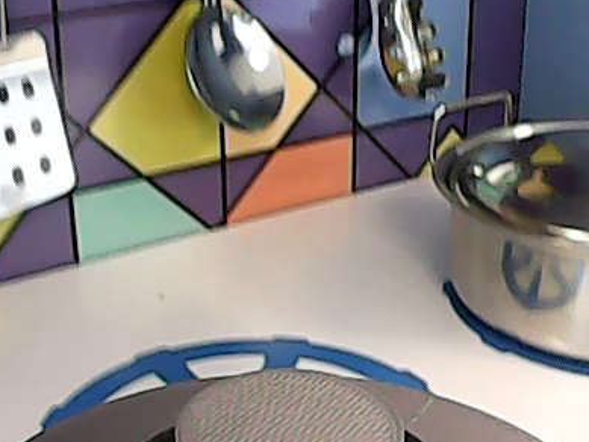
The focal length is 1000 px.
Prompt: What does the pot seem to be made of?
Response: The pot seems to be made of shiny metal.

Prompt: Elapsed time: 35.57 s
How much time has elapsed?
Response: 35.57 seconds have elapsed.

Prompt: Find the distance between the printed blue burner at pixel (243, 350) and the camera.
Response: About 9.9 inches.

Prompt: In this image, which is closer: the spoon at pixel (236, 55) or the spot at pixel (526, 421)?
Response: The spot at pixel (526, 421).

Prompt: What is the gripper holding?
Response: It doesn't appear to be holding anything that can be clearly identified.

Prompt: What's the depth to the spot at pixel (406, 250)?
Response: About 12.4 inches.

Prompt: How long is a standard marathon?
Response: A standard marathon is about 42.2 kilometres long.

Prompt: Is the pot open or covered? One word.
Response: Open

